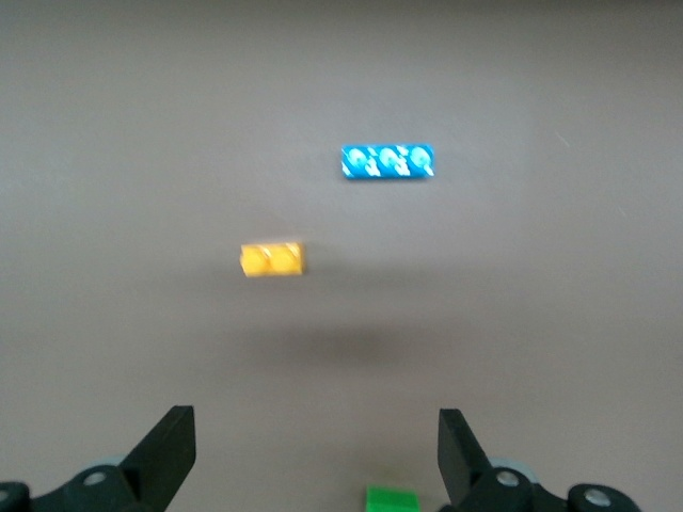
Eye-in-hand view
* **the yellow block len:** 6.8 centimetres.
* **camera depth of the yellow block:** 44.0 centimetres.
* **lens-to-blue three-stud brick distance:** 42.3 centimetres.
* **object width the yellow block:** 3.5 centimetres.
